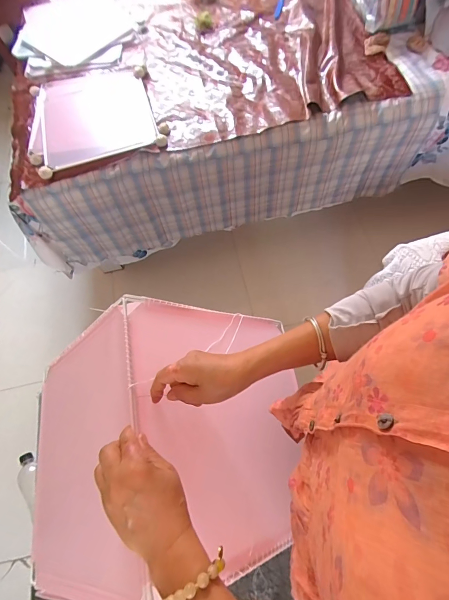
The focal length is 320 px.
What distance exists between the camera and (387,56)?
1.102m

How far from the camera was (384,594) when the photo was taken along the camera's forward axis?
0.152 m

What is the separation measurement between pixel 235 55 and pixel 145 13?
1.760ft

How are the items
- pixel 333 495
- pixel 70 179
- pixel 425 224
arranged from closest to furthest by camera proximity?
pixel 333 495
pixel 70 179
pixel 425 224

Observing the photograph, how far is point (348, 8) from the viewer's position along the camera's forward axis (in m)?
1.201

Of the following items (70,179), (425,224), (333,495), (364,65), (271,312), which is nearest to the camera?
(333,495)

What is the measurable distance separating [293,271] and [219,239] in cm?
50.4

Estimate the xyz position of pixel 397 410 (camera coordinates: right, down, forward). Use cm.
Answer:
(10.3, 6.5, 19.1)

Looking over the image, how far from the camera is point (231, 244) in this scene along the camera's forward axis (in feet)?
5.998

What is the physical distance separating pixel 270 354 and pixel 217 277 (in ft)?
5.231

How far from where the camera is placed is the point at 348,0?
1.205 m

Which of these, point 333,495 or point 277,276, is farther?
point 277,276

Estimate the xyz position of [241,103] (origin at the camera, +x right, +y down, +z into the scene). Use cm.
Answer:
(5.6, -63.2, 103.9)

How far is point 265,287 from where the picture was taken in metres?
2.034

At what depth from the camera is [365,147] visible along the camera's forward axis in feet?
3.440

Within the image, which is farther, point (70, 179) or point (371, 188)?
point (371, 188)

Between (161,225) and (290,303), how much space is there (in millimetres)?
1175

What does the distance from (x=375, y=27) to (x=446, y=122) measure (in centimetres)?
40.4

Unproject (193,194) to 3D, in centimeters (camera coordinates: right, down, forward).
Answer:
(-10.5, -35.2, 108.4)

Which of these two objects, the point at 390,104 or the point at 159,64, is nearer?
the point at 390,104

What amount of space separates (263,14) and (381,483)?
166.4 cm

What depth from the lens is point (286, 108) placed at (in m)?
1.021

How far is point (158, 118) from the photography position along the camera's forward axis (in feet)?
3.478
